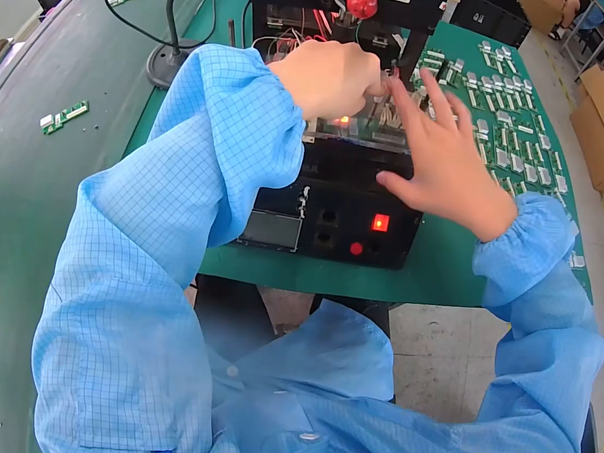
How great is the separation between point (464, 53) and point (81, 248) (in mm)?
804

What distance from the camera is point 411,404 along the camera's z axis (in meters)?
1.03

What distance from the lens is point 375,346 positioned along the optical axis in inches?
22.69

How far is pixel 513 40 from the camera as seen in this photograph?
1.31 m

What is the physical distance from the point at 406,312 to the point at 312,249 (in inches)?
35.99

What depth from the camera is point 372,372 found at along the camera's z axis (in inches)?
21.67

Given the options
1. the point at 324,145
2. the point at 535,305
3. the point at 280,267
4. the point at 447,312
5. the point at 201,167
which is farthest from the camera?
the point at 447,312

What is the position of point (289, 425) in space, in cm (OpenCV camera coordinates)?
(-0.8, 20.9, 31.0)

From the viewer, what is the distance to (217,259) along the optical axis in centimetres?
40.6

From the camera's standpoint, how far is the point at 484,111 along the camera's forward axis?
0.56 m

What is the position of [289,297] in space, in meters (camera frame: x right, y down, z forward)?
(-0.039, 0.240, 1.125)

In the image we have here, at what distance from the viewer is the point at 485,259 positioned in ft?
0.89

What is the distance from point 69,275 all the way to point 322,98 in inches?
8.70

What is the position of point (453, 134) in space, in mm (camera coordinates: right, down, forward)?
(151, -88, 299)

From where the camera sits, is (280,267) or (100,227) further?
(280,267)

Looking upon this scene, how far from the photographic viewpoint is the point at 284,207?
1.256 feet

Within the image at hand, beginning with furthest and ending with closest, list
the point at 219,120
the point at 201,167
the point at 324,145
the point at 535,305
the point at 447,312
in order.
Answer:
the point at 447,312 → the point at 324,145 → the point at 535,305 → the point at 201,167 → the point at 219,120

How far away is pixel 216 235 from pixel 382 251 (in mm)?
227

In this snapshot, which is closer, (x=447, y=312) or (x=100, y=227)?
(x=100, y=227)

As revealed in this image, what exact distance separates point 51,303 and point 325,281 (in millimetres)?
303

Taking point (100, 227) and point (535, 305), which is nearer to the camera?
point (100, 227)

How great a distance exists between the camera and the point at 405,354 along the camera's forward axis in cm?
111.7

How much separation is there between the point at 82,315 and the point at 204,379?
10.9 cm
